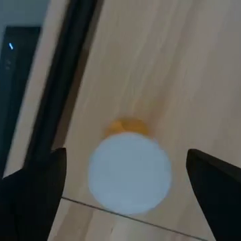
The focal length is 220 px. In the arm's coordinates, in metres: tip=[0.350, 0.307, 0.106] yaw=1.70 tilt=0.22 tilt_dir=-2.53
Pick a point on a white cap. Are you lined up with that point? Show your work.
White cap: pixel (129, 172)
Going straight down, the gripper lands at: (132, 157)
Error right in the image ≈ -0.002 m
Error up in the image ≈ -0.009 m
Image right, in the arm's axes = (cos(yaw), sin(yaw)) = (cos(1.70), sin(1.70)) = (-0.129, 0.992)
Image up, in the arm's axes = (-sin(yaw), cos(yaw)) = (-0.992, -0.129)
Move = error right × image right + error up × image up = -0.002 × (-0.129, 0.992) + (-0.009) × (-0.992, -0.129) = (0.009, -0.001) m
New position = tip + move = (0.350, 0.307) + (0.009, -0.001) = (0.359, 0.306) m
Distance to move = √(0.009² + (-0.001)²) = 0.009 m
Lined up (within 0.02 m)? 0.009 < 0.02, so yes
